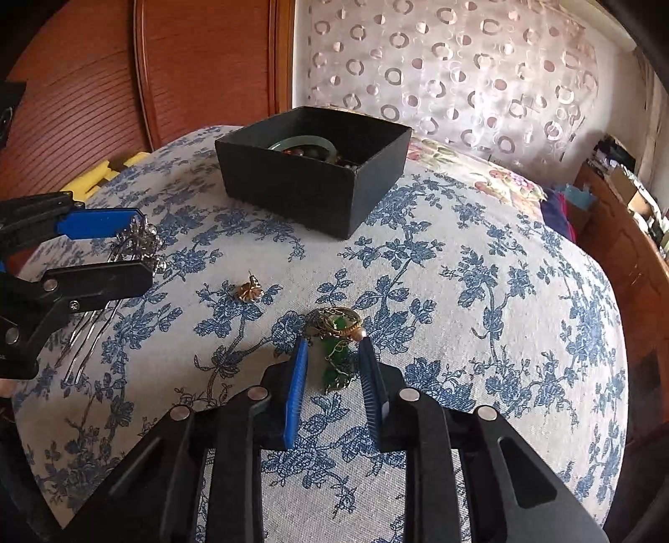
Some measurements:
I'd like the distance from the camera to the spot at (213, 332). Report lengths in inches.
Estimated at 5.3 inches.
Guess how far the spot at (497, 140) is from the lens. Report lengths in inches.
Around 56.2 inches.
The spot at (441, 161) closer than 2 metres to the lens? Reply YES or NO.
YES
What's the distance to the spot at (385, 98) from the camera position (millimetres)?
That's 1619 millimetres.
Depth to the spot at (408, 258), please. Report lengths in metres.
That's 0.176 metres.
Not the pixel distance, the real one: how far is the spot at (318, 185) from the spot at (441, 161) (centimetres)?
Roughly 105.9 centimetres.
